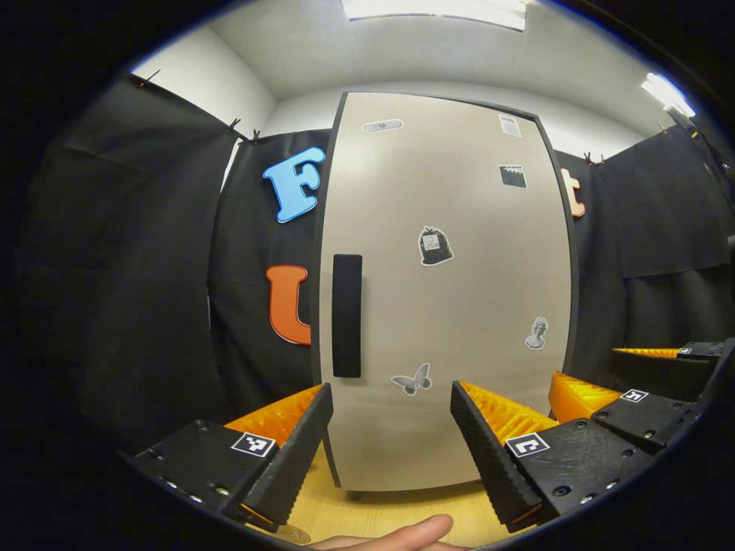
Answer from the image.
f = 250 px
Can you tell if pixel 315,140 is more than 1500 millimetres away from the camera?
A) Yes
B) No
B) No
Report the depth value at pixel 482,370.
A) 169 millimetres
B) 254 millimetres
B) 254 millimetres
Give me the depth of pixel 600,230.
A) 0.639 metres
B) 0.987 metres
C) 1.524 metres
A) 0.639 metres
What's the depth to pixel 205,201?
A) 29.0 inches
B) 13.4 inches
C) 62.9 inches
A) 29.0 inches
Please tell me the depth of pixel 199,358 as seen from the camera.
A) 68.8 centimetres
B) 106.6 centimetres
A) 68.8 centimetres
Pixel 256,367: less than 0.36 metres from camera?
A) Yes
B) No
B) No
